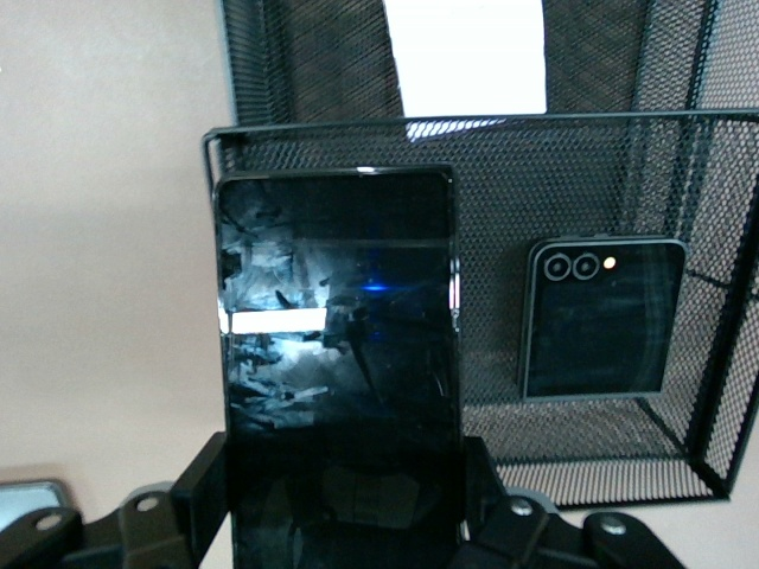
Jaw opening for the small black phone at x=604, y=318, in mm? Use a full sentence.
From the image, the width of the small black phone at x=604, y=318 is estimated at 73 millimeters.
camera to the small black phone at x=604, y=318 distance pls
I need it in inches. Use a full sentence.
The depth of the small black phone at x=604, y=318 is 8.7 inches.
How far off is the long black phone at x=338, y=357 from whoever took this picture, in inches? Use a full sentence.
Relative to the camera, the long black phone at x=338, y=357 sits at a depth of 5.4 inches.
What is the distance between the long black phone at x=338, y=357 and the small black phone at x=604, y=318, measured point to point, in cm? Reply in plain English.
Straight-line distance, the long black phone at x=338, y=357 to the small black phone at x=604, y=318: 14.8 centimeters.
